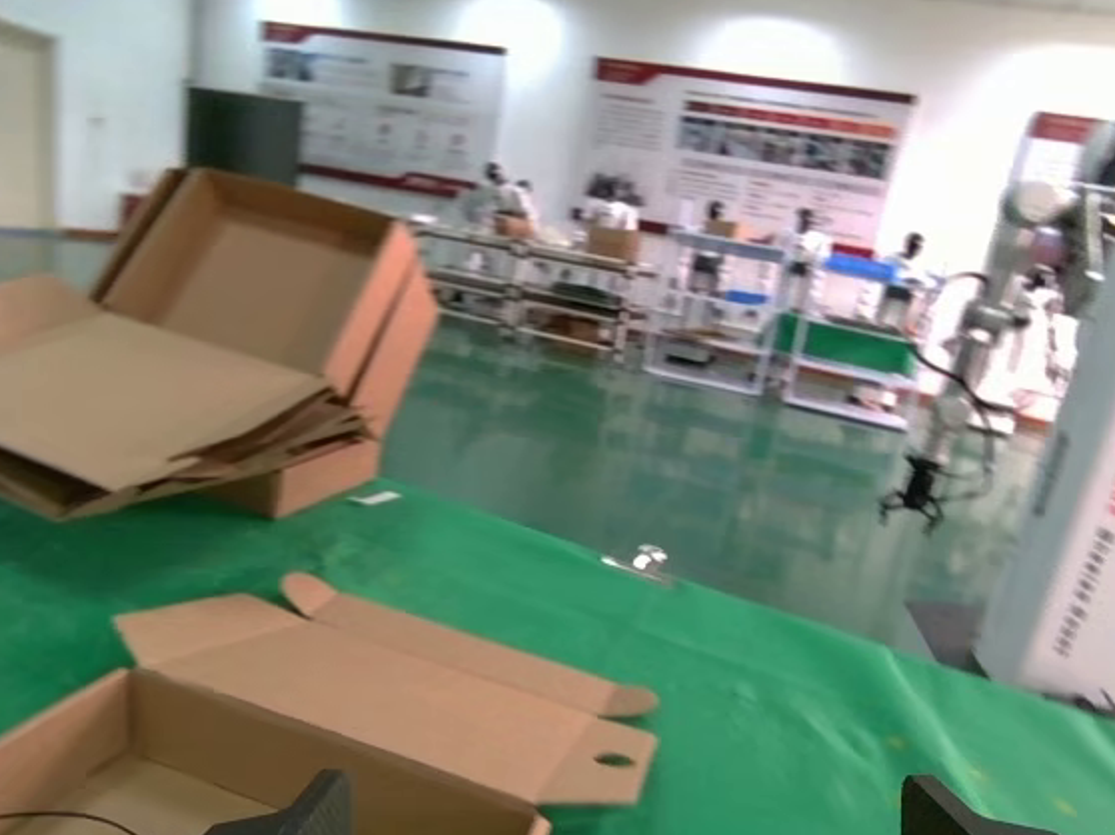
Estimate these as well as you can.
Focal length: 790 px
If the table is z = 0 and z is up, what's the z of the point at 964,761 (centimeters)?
0.0
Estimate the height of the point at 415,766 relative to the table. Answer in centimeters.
5.5
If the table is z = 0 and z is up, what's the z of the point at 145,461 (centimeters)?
11.3
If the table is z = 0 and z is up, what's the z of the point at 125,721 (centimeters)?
2.6
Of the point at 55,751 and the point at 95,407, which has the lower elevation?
point at 55,751
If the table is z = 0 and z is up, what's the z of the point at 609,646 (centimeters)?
0.0
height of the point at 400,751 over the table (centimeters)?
5.5
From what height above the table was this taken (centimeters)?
33.9
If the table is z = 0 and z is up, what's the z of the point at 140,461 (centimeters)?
11.2
